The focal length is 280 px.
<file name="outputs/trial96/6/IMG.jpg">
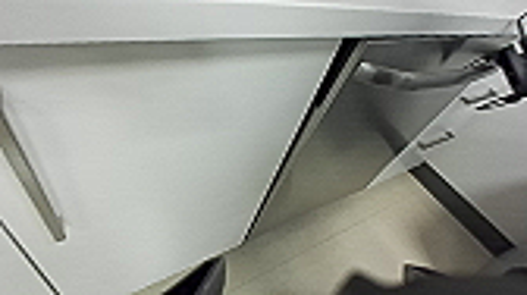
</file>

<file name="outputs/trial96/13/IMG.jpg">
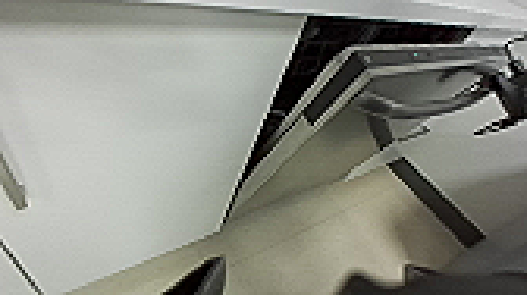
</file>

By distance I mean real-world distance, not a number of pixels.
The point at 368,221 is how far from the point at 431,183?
425 millimetres
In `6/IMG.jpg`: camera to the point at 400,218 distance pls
1346 millimetres
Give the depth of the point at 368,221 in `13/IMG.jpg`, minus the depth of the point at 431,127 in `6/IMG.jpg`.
259 millimetres
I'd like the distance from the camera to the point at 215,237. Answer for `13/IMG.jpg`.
1041 millimetres
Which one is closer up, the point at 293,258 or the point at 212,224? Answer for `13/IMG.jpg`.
the point at 212,224
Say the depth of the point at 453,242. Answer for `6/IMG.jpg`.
1326 millimetres
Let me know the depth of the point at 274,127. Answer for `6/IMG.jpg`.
520 millimetres
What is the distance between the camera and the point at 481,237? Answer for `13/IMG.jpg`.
1325 millimetres
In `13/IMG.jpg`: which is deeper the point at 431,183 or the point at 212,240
the point at 431,183
